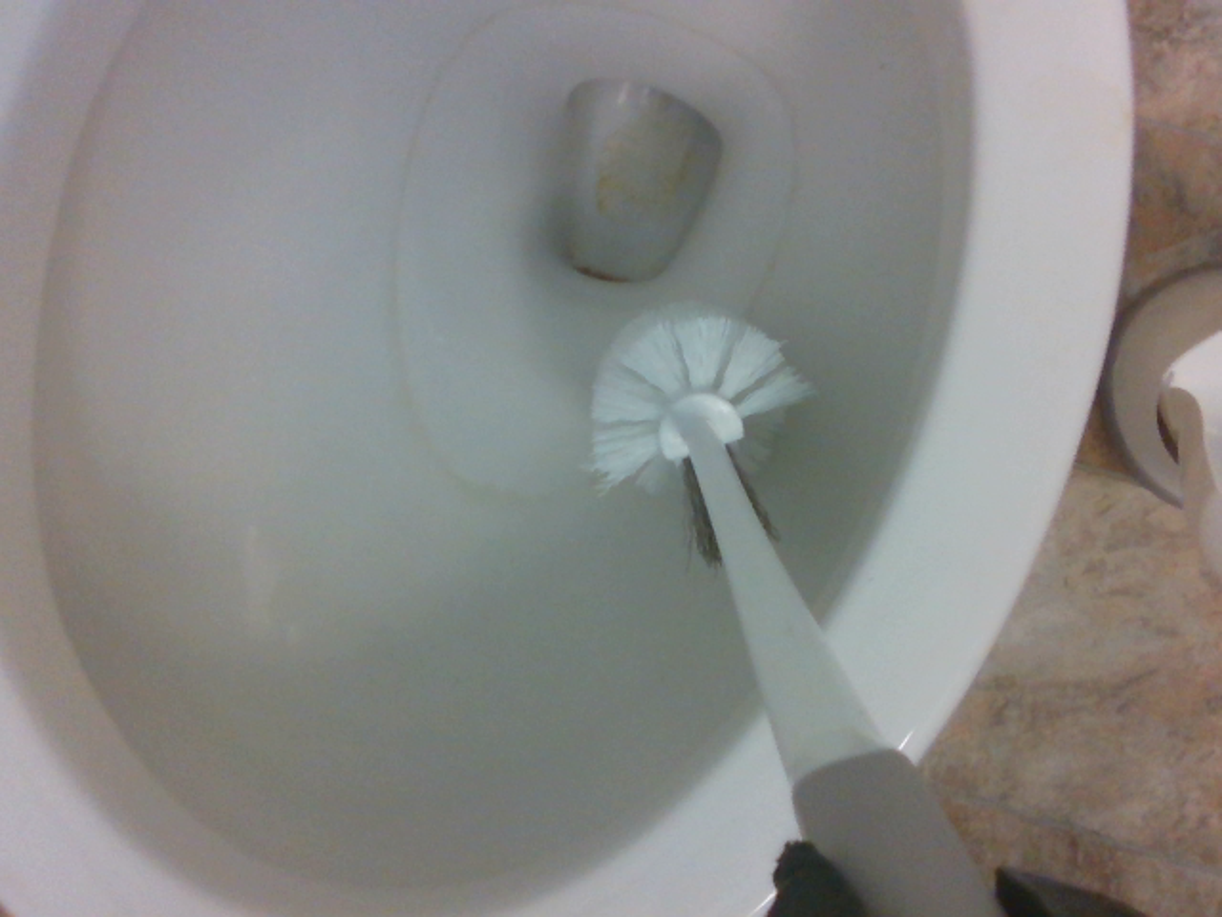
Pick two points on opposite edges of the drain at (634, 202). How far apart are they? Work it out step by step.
True size ≈ 9.4 cm
Opposite edges: (624, 282), (649, 87)
Size in the image = √((649 - 624)² + (282 - 87)²) = 197 px
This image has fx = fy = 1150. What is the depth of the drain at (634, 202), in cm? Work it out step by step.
Depth = focal length × true size / size in the image = 1150 × 9.4 / 197 = 54.9 cm
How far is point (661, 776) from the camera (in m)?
0.315
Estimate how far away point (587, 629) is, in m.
0.411
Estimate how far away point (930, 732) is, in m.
0.294
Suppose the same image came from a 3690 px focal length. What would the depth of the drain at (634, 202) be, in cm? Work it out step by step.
Depth = focal length × true size / size in the image = 3690 × 9.4 / 197 = 176.1 cm
